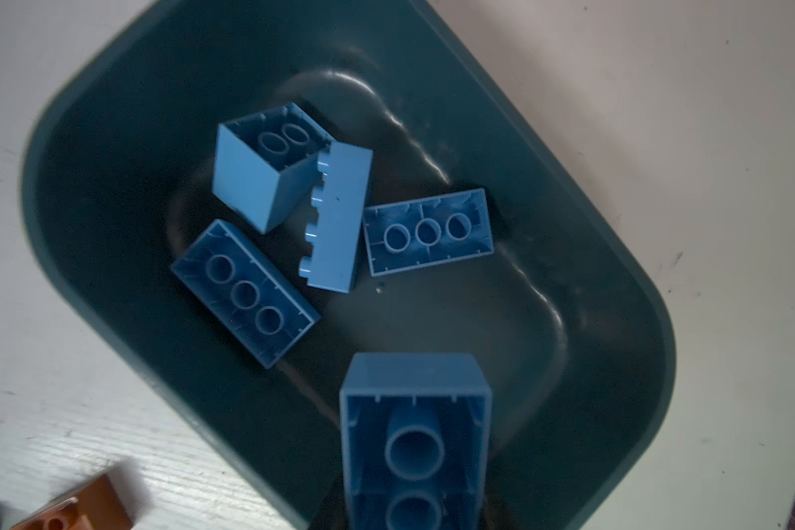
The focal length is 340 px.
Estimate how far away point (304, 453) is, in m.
0.150
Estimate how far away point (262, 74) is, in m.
0.164
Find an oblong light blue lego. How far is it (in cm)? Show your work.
Pixel: (339, 196)
Edge pixels: (324, 288), (346, 144)
Span in the image = sqrt((346 - 324)^2 + (288 - 144)^2) = 146 px
Actual span: about 6.3 cm
Depth = focal length * actual span / span in the image = 340 * 6.3 / 146 = 14.7 cm
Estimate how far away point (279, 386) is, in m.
0.171
